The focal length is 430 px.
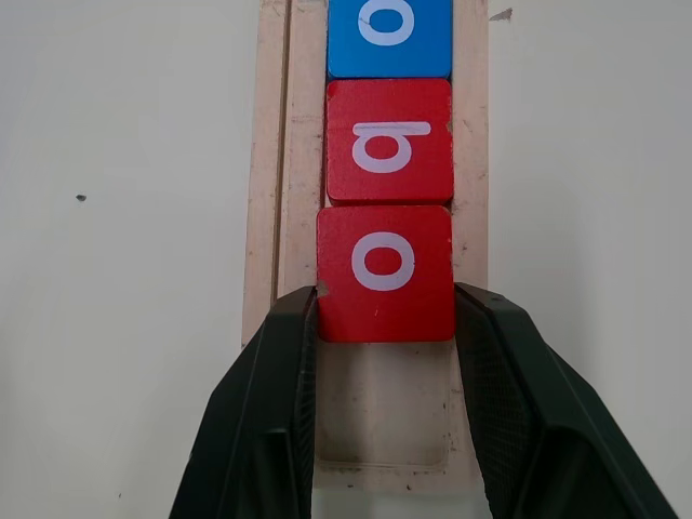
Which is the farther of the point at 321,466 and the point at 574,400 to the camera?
the point at 321,466

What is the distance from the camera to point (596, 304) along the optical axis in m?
0.110

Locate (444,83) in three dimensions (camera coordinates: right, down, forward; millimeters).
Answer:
(25, -42, 100)

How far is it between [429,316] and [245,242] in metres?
0.049

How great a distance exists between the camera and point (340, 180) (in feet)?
0.318

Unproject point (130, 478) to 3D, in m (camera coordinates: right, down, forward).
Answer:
(-0.054, 0.056, 0.108)

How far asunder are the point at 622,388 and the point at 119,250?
0.136m

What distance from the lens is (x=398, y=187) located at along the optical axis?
0.097 m

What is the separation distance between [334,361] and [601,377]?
6.9cm

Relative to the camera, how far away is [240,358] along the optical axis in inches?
2.75

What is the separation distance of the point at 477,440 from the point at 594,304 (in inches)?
2.12

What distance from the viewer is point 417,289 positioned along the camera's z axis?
91mm

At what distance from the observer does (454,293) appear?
92 mm

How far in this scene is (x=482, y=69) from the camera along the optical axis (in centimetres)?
10.9

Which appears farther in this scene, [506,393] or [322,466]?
[322,466]

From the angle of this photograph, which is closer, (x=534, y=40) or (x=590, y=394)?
(x=590, y=394)

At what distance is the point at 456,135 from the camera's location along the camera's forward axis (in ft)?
0.351

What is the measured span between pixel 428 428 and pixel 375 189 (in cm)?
5.7

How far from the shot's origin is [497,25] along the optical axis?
113 mm

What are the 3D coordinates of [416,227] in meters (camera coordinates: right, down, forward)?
(0.017, -0.007, 0.092)

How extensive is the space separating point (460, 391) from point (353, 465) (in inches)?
1.20
